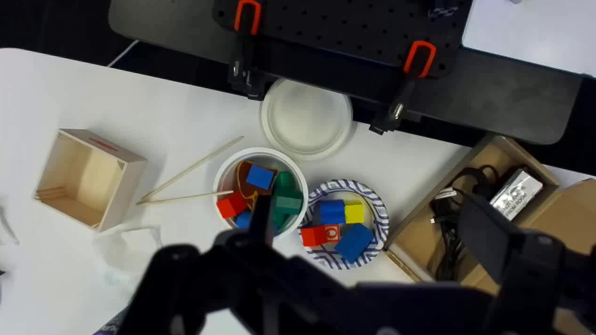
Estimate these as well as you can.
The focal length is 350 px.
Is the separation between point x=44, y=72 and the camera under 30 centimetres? No
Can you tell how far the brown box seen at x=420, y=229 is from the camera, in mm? 590 millimetres from the camera.
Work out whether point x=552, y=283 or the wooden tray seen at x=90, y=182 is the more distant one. That would be the wooden tray seen at x=90, y=182.
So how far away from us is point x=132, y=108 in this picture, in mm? The camera is 632 millimetres from point x=132, y=108.
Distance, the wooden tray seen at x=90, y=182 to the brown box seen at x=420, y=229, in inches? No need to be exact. They're about 24 inches apart.
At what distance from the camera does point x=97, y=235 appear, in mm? About 652 millimetres.
